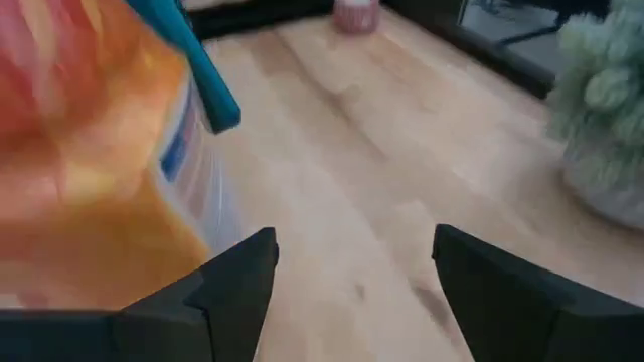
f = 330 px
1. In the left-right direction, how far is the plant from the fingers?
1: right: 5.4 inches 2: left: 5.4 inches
1
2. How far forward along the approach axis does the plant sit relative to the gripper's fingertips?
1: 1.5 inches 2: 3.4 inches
2
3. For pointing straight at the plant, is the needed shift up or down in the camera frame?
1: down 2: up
2
